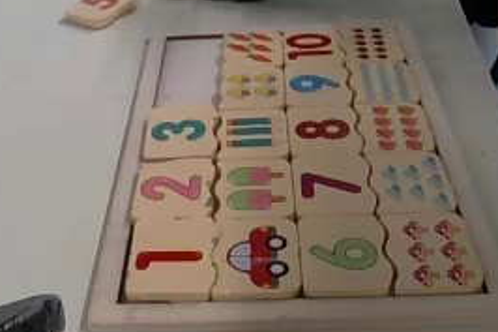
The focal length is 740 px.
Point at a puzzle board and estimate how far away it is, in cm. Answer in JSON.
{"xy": [292, 188], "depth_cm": 27.4}
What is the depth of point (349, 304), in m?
0.231
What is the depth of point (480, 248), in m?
0.250
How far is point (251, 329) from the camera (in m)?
0.227
